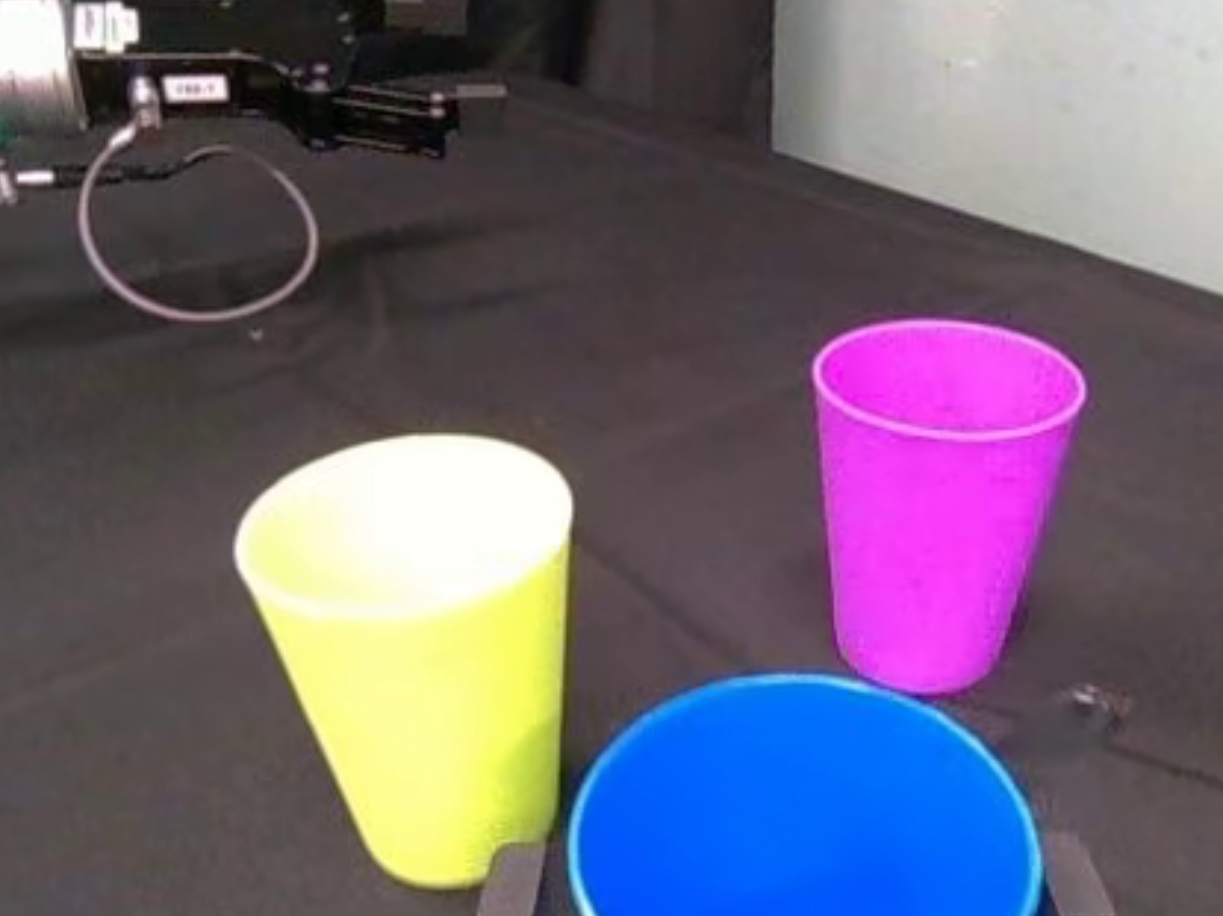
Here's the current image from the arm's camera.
A ruler laid along the yellow-green cup at <402, 564> would read about 94 millimetres.
Weighing the yellow-green cup at <402, 564> against the blue cup at <808, 858> for camera distance, the nearer is the blue cup.
The real width of the yellow-green cup at <402, 564> is roughly 52 millimetres.
The real-world distance between the blue cup at <808, 858> and the purple cup at <947, 564> is approximately 93 millimetres.
Relative to the camera, the purple cup at <947, 564> sits at a depth of 267 millimetres.
